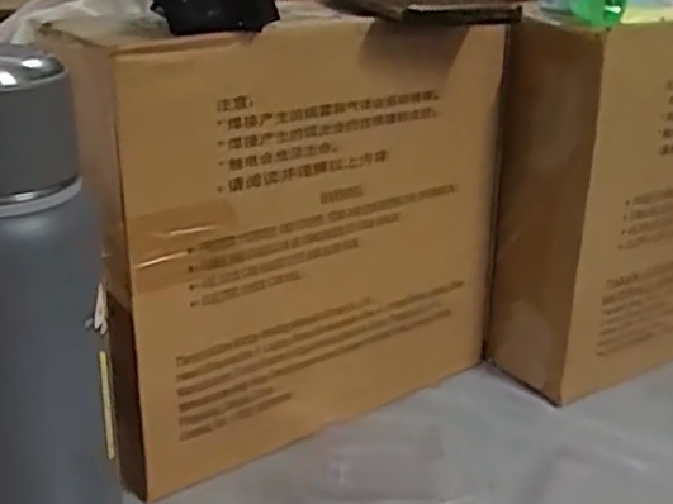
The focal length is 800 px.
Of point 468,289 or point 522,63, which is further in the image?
point 468,289

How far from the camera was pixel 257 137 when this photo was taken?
44.8 cm

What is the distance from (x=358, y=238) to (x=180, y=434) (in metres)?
0.161

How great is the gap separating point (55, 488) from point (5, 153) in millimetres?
217

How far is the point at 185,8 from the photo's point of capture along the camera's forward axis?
39.3 cm

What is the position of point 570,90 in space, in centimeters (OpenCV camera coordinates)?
(15.5, -10.6, 51.8)

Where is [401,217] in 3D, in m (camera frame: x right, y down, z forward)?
(0.043, -0.024, 0.535)

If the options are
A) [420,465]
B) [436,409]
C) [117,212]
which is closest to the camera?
[117,212]

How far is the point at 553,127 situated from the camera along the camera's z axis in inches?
21.08

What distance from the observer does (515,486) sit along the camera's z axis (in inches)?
20.04

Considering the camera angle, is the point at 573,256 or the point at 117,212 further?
the point at 573,256

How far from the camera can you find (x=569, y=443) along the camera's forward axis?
542 mm

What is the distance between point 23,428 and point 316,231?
0.637 feet

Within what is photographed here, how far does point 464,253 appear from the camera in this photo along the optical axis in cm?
58.8

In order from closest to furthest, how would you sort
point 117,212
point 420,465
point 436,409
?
1. point 117,212
2. point 420,465
3. point 436,409

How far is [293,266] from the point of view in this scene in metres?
0.495

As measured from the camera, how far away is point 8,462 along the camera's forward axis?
43.5 cm

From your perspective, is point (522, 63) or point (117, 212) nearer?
point (117, 212)

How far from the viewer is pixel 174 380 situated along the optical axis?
1.548ft

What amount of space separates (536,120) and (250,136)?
0.692 feet

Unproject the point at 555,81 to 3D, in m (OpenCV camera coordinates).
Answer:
(0.146, -0.113, 0.521)

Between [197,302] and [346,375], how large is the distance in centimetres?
13.7

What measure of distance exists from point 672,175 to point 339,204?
0.814 feet
